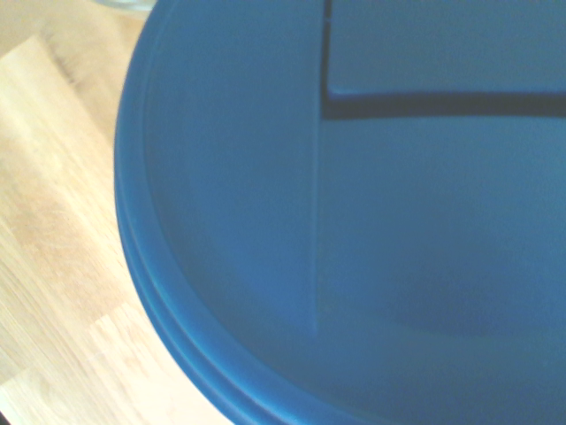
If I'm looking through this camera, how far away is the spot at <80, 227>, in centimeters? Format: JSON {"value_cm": 40.3}
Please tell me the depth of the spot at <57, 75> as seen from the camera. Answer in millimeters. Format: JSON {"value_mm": 391}
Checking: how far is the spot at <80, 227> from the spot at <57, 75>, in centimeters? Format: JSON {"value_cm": 11.1}
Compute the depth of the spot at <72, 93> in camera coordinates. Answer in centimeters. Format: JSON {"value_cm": 39.4}
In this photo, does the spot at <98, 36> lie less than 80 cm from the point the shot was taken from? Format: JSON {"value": true}
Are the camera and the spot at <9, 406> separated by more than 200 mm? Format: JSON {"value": true}
